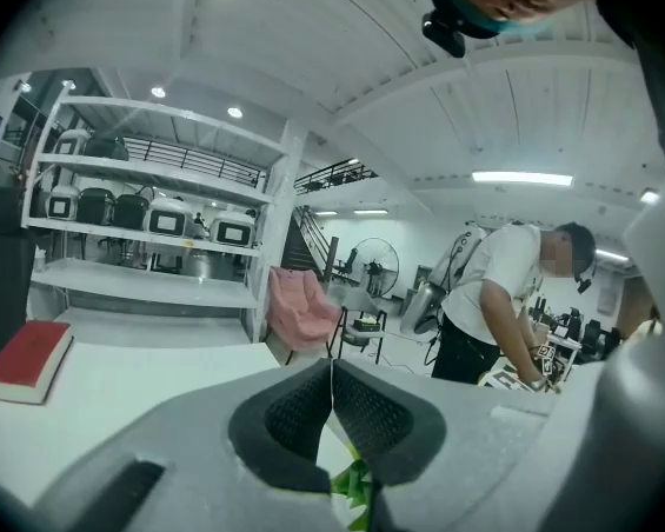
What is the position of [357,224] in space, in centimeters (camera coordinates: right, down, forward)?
(79.1, -134.7, 561.8)

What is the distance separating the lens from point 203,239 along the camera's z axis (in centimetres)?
117.5

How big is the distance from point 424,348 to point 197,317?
316.9cm

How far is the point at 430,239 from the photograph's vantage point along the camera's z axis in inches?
162.05

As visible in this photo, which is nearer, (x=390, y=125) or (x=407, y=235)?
(x=390, y=125)

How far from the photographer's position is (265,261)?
138.4 cm

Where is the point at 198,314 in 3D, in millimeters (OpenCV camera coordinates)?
(-1524, 544, 1698)

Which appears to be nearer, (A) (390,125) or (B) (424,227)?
(A) (390,125)

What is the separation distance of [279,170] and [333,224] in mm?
4722

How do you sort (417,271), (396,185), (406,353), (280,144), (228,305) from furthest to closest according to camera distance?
(417,271)
(396,185)
(406,353)
(280,144)
(228,305)

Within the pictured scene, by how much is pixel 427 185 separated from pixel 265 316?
3.549 meters

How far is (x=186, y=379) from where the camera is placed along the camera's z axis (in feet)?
1.045

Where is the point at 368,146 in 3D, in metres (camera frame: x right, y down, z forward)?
(0.559, -1.849, 2.446)

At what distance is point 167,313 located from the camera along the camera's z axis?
1483mm

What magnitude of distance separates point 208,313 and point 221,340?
53.1cm

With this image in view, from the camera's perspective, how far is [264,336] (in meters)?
1.936

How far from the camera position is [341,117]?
1.815m

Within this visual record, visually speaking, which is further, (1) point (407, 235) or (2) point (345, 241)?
(2) point (345, 241)

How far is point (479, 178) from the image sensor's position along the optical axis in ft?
5.829

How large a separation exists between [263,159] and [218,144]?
0.434 m

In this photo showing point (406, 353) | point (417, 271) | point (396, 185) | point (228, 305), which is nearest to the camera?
point (228, 305)

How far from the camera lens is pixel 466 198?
315.4cm

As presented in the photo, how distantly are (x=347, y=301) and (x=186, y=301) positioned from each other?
152.6cm
